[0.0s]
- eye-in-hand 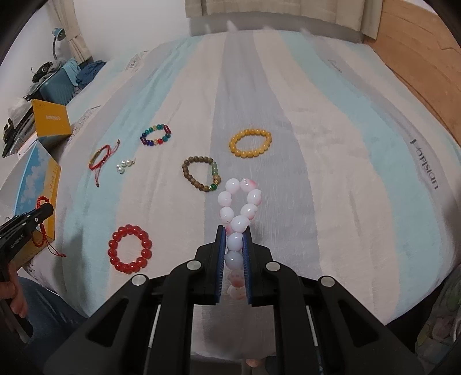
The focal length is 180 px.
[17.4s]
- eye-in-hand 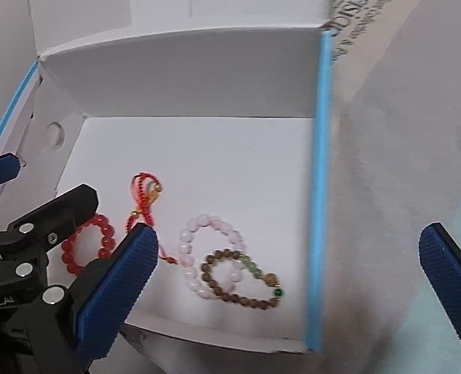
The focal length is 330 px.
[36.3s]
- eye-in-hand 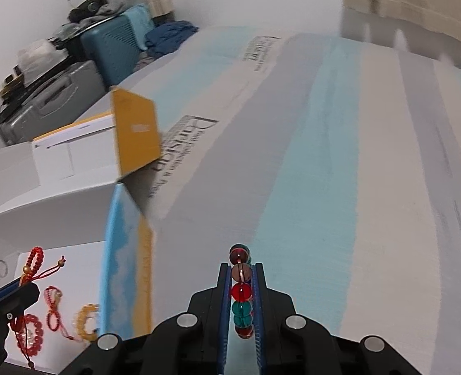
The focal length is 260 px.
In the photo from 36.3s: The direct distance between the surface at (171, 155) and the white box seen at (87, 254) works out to 26.2 cm.
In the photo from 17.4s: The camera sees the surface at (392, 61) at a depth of 34.3 cm.
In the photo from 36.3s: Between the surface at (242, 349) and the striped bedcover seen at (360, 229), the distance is 24.2 cm.
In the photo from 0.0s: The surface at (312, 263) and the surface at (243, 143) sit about 21.2 cm from each other.
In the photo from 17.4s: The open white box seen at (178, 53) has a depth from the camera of 28.8 cm.
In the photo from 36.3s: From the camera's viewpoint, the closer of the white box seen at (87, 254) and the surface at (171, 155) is the white box seen at (87, 254).
